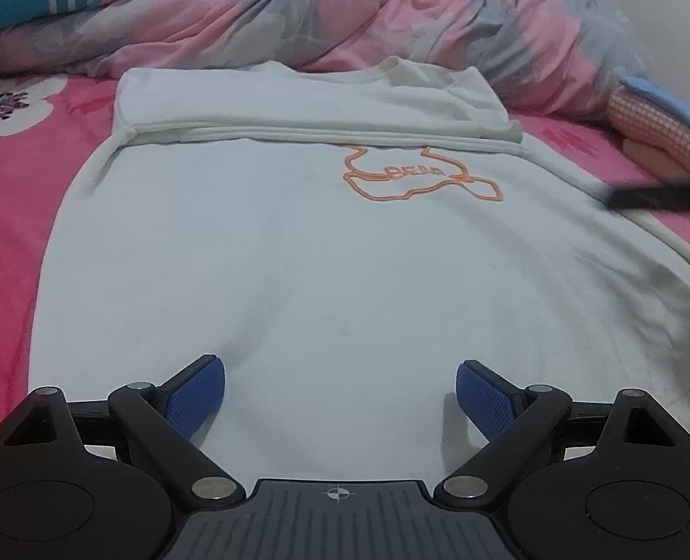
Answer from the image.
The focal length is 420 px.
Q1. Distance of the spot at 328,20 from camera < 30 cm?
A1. No.

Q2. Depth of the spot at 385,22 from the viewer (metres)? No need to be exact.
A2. 0.54 m.

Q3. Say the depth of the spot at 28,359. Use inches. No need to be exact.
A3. 5 in.

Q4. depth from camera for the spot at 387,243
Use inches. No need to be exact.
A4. 10 in.

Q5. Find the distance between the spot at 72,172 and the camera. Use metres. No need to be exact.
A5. 0.25 m.

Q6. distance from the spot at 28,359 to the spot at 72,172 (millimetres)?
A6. 174 mm.

